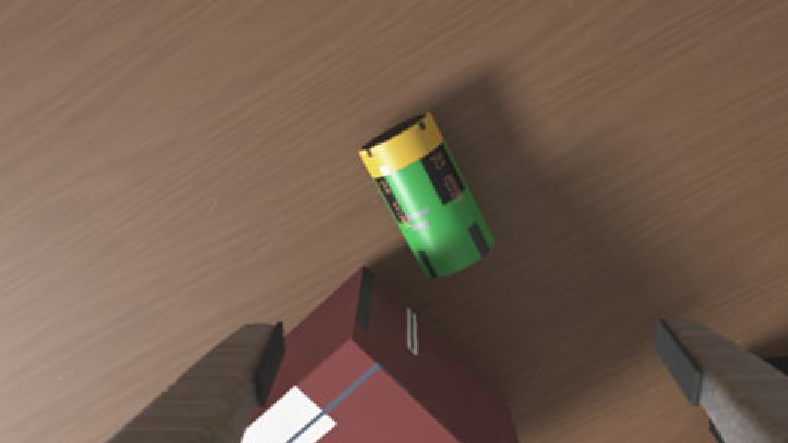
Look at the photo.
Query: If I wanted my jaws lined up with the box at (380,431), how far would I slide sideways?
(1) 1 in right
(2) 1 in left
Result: 2
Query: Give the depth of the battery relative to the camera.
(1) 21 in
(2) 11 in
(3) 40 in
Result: 2
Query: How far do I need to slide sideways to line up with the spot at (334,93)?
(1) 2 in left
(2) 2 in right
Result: 1
